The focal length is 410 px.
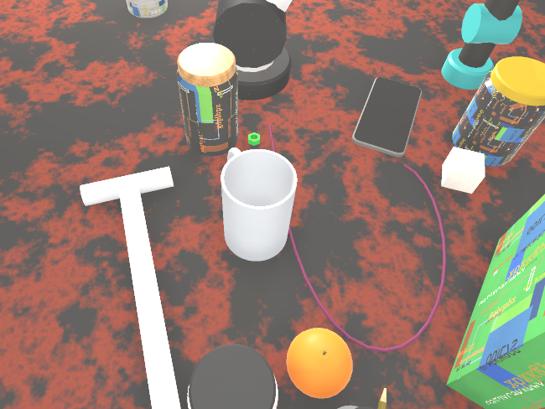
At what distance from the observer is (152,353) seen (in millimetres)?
395

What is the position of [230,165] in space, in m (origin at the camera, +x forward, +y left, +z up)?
(0.432, 0.044, 0.041)

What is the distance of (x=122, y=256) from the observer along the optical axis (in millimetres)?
477

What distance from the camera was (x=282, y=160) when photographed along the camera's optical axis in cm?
43.6

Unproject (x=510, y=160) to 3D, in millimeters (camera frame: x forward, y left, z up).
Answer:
(592, -330, 62)

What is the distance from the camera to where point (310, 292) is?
468mm

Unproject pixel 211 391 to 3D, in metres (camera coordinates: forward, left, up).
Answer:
(0.296, 0.044, -0.133)

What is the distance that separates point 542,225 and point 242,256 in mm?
301

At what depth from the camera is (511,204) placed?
558 millimetres

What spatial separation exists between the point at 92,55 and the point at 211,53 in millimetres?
313

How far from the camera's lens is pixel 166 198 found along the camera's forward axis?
0.527 meters

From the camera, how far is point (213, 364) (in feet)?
1.006

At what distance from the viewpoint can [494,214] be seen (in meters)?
0.547

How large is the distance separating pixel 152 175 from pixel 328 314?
268 mm

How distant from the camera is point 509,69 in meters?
0.517

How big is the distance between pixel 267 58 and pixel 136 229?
0.304 m
